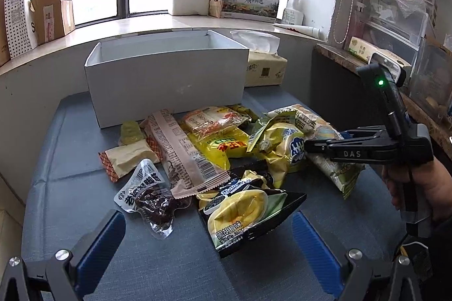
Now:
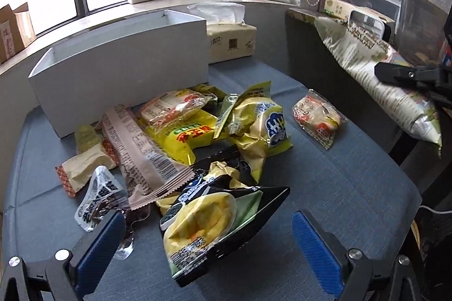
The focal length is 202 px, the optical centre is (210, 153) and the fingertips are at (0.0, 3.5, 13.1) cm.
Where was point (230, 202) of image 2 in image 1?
[263, 197]
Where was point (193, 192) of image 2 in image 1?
[234, 188]
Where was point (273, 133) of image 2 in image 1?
[295, 153]
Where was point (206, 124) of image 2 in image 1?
[241, 140]
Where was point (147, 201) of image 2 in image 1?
[189, 193]
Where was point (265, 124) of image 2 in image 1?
[289, 146]
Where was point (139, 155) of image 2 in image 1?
[186, 155]
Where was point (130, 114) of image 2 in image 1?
[175, 120]
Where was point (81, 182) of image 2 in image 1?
[125, 170]
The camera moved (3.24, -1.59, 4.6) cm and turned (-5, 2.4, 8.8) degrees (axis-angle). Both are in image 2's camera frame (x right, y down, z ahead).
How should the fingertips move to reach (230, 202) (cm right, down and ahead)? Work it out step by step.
Same point in image 1: (263, 197)
Lens distortion: small
Corrected for the turn = (263, 197) rotated by (5, -2.4, -8.8) degrees = (258, 171)
Disparity in y = 171 - 202 = -31 px
Pixels from centre = 171 - 153 = 18 px
Depth = (focal length * move down - pixels from centre * move ahead) / disparity = (202 * (-1.59) - 18 * 4.6) / (-31) = (-321.18 - 82.8) / (-31) = -403.98 / (-31) = 13.0 cm
Right of the camera = (x - centre x) * depth / focal length = (230 - 210) * 13.0 / 202 = 1.3 cm
Down from the camera = (y - centre y) * depth / focal length = (202 - 153) * 13.0 / 202 = 3.2 cm
Offset = (right, down, depth) - fingertips = (1.3, 3.2, 13.0) - (0.0, 3.5, 13.1) = (1.3, -0.3, -0.1) cm
Would the fingertips close on that exact spot? yes
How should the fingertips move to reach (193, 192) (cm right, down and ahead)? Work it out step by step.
Same point in image 1: (234, 188)
Lens distortion: small
Corrected for the turn = (234, 188) rotated by (5, -2.4, -8.8) degrees = (229, 167)
Disparity in x = 229 - 193 = 36 px
Pixels from centre = 229 - 210 = 19 px
Depth = (focal length * move right - pixels from centre * move ahead) / disparity = (202 * 3.24 - 19 * 4.6) / 36 = (654.48 - 87.4) / 36 = 567.08 / 36 = 15.8 cm
Right of the camera ≈ -1.4 cm
Down from the camera ≈ 3.2 cm
Offset = (right, down, depth) - fingertips = (-1.4, 3.2, 15.8) - (0.0, 3.5, 13.1) = (-1.4, -0.3, 2.7) cm
Would the fingertips close on that exact spot? no
